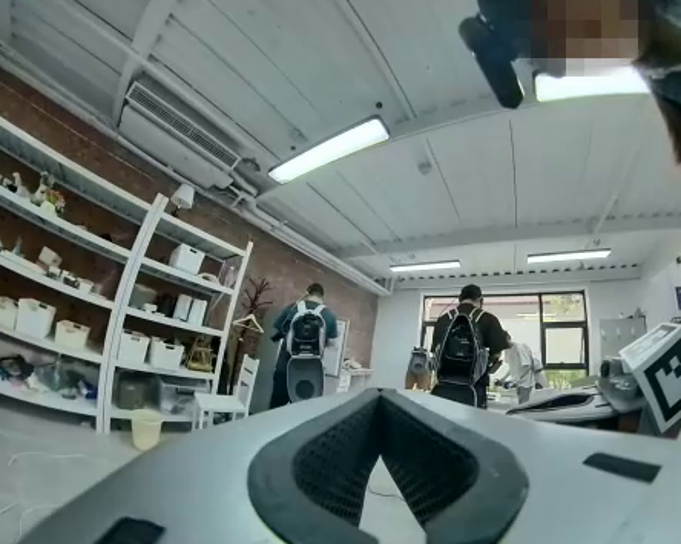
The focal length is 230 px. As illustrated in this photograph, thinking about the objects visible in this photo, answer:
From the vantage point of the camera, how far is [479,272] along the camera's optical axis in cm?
418.6

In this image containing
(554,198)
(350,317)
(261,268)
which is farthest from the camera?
(350,317)

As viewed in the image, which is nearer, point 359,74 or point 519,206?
point 359,74

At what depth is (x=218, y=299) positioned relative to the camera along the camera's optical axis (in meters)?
2.532

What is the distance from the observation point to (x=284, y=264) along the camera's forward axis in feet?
11.608

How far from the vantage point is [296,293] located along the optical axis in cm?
368.2

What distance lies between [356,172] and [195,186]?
186.9cm

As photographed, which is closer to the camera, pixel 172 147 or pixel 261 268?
pixel 172 147

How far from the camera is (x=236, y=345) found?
2706mm

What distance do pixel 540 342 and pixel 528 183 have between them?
11.477 feet

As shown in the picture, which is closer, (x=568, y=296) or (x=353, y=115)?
(x=353, y=115)

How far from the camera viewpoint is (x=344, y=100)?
63.04 inches

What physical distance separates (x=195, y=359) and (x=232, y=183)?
1.930 meters

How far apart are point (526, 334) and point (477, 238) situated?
2.683 metres

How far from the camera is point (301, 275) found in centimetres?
378.6

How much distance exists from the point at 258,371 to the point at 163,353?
1431 millimetres

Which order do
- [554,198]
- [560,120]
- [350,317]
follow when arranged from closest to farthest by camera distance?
[560,120], [554,198], [350,317]

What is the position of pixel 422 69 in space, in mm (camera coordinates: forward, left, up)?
(1224, -513, 1402)

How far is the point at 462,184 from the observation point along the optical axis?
84.83 inches

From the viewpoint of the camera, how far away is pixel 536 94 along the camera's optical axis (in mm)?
834

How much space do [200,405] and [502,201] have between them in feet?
11.680

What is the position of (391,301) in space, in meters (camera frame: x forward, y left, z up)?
(5.385, -1.220, -0.700)

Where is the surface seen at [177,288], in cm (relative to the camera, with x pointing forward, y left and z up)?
(231.6, 179.5, -17.4)
